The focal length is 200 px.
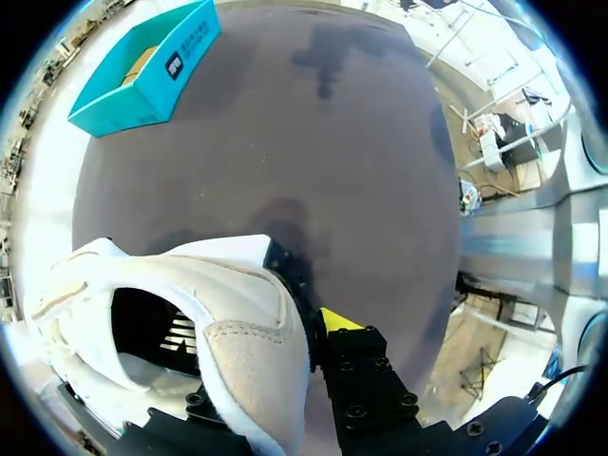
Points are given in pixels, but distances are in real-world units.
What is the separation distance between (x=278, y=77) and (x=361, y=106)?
183mm

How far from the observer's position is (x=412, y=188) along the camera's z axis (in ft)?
1.127

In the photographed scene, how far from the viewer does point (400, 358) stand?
0.331m

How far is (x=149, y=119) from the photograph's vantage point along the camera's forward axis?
0.272 metres

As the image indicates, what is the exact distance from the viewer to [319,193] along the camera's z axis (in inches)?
12.77

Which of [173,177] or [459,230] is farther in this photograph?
[459,230]

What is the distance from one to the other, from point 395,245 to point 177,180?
1.344ft

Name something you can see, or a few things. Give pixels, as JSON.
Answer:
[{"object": "white shoe", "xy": [219, 313]}]

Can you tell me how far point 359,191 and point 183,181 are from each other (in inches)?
12.16

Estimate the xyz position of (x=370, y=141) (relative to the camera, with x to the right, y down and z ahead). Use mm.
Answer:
(130, -174, 338)

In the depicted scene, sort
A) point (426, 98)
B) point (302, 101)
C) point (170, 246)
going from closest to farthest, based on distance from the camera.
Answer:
point (170, 246) → point (302, 101) → point (426, 98)

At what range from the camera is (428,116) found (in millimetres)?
360

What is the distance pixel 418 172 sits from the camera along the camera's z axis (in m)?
0.347

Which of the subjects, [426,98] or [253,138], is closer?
[253,138]

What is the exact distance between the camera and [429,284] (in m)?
0.342

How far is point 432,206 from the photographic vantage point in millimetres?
348

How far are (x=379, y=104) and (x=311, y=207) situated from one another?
279 millimetres

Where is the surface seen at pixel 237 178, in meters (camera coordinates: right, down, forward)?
(-0.107, -0.090, 0.312)
